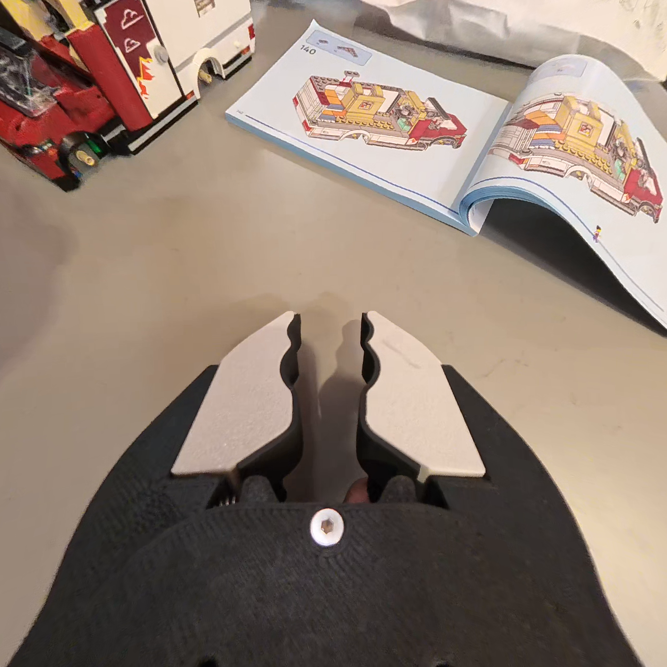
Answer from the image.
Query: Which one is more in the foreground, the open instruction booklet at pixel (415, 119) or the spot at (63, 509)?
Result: The spot at (63, 509) is the nearer one.
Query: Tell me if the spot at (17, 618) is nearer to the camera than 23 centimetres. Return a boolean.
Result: true
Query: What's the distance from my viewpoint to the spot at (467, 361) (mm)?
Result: 162 millimetres.
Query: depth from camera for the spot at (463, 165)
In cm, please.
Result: About 19.9 centimetres from the camera.
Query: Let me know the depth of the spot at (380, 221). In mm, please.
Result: Around 188 millimetres.
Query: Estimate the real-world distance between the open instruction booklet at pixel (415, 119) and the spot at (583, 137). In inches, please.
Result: Somewhere around 4.3 inches.
